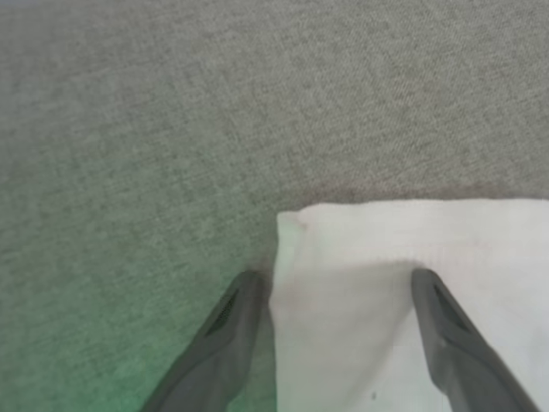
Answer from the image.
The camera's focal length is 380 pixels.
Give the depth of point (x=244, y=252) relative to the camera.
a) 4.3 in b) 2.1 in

a

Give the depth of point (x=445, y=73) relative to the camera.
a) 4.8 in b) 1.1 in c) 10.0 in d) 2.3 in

a

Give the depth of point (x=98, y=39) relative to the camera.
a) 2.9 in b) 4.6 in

b

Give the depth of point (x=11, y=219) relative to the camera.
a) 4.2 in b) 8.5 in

a

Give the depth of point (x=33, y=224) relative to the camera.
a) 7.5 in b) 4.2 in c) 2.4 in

b

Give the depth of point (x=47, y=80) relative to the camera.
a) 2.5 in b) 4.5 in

b

